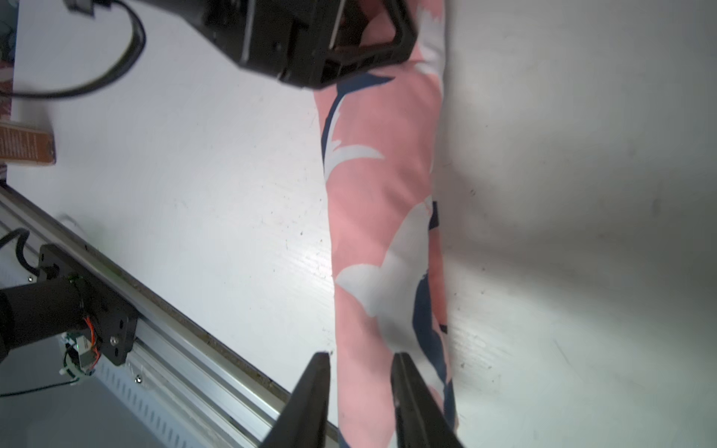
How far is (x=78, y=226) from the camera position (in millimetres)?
333

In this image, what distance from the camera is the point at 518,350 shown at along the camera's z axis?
15.9cm

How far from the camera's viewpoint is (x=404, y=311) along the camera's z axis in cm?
11.9

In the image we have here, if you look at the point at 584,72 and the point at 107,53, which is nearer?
the point at 584,72

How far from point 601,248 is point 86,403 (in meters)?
0.60

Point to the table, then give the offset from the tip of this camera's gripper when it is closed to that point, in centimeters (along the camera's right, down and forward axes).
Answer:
(194, 175), offset (-16.3, -9.4, 15.4)

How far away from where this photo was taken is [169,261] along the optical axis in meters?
0.27

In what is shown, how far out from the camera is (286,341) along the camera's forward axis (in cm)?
22.1

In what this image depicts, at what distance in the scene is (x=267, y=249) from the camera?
0.731ft

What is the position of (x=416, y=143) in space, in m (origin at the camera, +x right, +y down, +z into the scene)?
(0.030, -0.038, 0.129)

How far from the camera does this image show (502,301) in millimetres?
160

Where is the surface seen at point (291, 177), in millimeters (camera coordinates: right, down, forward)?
(-55, -35, 209)

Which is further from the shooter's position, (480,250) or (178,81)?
(178,81)

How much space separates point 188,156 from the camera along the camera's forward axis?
0.25m

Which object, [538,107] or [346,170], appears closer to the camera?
[346,170]

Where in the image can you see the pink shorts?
(380, 217)

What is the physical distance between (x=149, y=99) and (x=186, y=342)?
0.24 meters

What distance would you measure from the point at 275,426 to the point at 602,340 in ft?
0.60

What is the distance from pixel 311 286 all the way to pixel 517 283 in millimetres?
148
